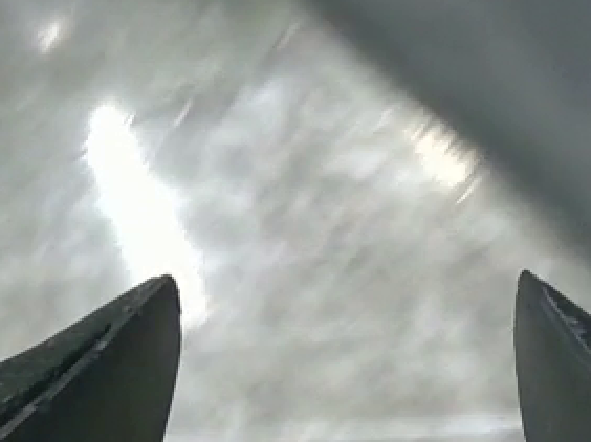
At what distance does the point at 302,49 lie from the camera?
359 millimetres

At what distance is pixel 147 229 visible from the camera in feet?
1.193

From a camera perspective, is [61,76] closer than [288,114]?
No

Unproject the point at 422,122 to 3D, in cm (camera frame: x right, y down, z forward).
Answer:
(5.4, -4.2, 34.4)

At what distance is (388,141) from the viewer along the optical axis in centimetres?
34.6

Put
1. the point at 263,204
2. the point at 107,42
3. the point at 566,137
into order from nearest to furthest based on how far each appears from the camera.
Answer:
the point at 566,137 → the point at 263,204 → the point at 107,42

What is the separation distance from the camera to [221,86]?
1.197 ft

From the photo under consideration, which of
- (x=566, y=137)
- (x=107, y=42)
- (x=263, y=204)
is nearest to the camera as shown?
(x=566, y=137)

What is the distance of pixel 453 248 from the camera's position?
0.335m

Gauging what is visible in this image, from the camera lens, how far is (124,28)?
0.378 m

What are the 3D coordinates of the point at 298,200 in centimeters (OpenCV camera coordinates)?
(0.2, -0.9, 35.1)

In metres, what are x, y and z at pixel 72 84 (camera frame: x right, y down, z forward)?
(-0.100, -0.062, 0.380)

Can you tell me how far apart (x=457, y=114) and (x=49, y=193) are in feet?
0.599

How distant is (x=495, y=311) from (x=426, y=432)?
5.6 centimetres

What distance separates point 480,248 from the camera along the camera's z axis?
333mm

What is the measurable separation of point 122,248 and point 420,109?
141 millimetres

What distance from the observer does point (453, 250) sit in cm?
33.5

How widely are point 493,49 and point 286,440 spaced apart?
18.4 centimetres

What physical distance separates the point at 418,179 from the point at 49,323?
170mm

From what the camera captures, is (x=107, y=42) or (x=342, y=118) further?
(x=107, y=42)

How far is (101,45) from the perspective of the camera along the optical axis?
0.379 m

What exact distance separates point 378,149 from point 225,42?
0.277 feet
